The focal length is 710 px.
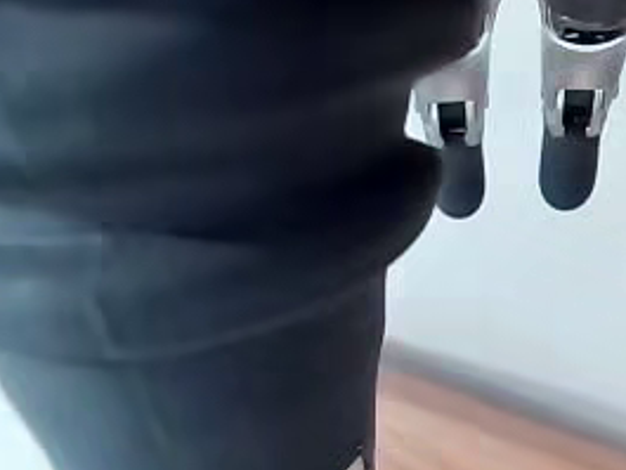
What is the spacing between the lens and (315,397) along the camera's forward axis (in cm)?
6.7

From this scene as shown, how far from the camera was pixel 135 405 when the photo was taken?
6.3cm

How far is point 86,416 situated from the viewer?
0.212ft

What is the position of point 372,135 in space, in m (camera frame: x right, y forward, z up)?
(0.005, 0.061, 0.008)

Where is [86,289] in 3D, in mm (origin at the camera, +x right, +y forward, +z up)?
(-16, 58, -4)

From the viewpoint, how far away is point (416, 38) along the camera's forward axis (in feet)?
0.192

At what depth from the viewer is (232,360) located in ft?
0.204

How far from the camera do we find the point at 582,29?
133mm

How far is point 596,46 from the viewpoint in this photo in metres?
0.138

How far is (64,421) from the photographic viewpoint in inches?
2.60

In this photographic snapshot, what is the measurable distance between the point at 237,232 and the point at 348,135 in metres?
0.011

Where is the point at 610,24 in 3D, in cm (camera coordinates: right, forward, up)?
(5.4, 13.0, 3.8)

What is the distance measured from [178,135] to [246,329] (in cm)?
1.7

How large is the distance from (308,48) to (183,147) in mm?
11

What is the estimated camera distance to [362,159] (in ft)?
0.199

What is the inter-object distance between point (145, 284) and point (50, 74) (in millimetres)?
15
